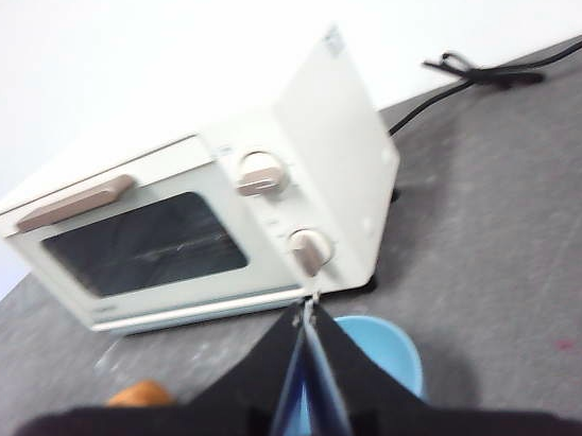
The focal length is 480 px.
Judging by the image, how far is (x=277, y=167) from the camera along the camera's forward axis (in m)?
0.345

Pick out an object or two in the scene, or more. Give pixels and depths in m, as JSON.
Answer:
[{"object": "bowl", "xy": [388, 352], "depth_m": 0.313}]

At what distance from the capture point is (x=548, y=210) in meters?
0.404

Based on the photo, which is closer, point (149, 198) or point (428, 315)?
point (428, 315)

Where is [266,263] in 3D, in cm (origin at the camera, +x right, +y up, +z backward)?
(-2.2, -4.0, -42.2)

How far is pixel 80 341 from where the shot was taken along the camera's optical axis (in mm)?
638

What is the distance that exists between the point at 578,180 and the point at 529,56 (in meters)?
0.331

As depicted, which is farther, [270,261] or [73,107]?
[73,107]

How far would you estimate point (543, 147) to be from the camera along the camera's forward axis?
0.480 metres

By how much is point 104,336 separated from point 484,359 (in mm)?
471

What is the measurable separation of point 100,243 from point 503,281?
0.367m

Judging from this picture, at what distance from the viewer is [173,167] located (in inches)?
14.84

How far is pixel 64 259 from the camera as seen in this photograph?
0.512 metres

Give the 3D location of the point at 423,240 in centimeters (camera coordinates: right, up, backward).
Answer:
(12.7, -2.1, -45.5)

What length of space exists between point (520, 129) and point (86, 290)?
512 mm

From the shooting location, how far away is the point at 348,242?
1.243 ft

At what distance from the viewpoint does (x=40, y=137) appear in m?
0.971

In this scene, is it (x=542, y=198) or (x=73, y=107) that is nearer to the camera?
(x=542, y=198)
